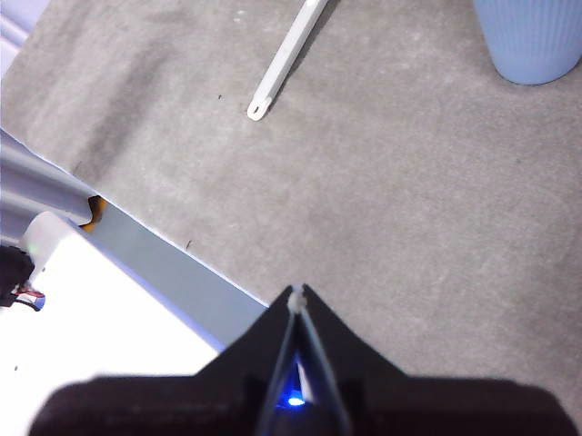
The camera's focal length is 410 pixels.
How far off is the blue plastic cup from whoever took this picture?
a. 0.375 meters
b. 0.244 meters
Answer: b
